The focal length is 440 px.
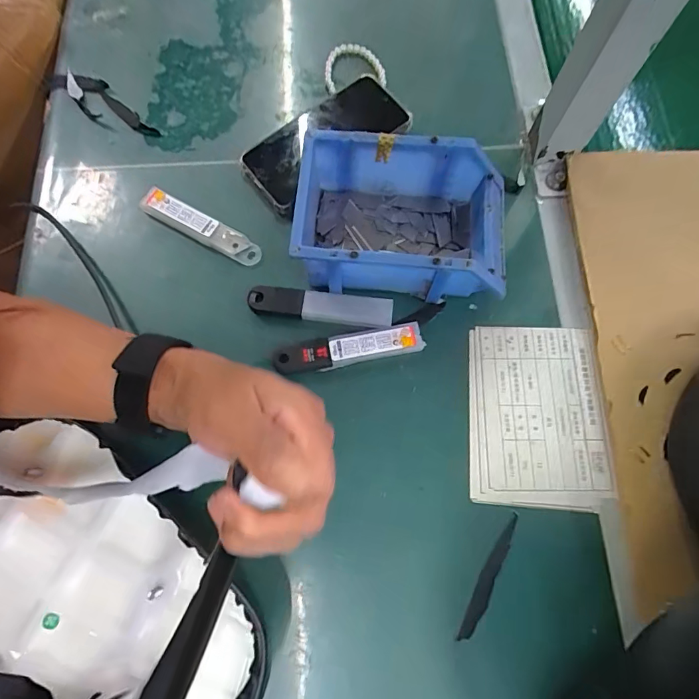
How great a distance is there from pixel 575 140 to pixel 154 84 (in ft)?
1.42

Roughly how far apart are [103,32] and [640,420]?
677mm

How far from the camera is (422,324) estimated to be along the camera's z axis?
1.288 ft

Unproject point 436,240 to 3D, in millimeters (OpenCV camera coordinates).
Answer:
(82, -102, 418)

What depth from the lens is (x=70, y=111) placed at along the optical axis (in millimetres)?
469

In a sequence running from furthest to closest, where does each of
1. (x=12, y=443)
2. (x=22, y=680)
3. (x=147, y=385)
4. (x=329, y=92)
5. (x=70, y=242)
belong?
(x=329, y=92) > (x=70, y=242) > (x=12, y=443) > (x=22, y=680) > (x=147, y=385)

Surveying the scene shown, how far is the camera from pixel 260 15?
49.6 centimetres

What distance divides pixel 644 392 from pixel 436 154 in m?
0.26

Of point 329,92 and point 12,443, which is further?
point 329,92

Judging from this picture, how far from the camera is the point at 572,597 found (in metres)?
0.34

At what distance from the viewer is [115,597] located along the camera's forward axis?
0.966ft

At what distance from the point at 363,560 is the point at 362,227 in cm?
28.6

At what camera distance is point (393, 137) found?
0.36 meters

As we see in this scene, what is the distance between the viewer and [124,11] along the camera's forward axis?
51.1cm

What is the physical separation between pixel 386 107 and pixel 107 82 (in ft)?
0.99

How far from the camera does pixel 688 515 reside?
339 millimetres

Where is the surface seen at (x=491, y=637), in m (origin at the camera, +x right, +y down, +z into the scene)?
(0.105, 0.213, 0.329)

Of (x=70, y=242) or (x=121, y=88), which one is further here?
(x=121, y=88)

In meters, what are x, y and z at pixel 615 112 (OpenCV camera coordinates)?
(0.274, -0.244, 0.457)

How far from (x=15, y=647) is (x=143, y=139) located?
0.44 metres

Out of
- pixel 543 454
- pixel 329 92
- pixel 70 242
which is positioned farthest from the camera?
pixel 329 92

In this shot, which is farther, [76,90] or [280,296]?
[76,90]

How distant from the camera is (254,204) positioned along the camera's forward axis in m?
0.44
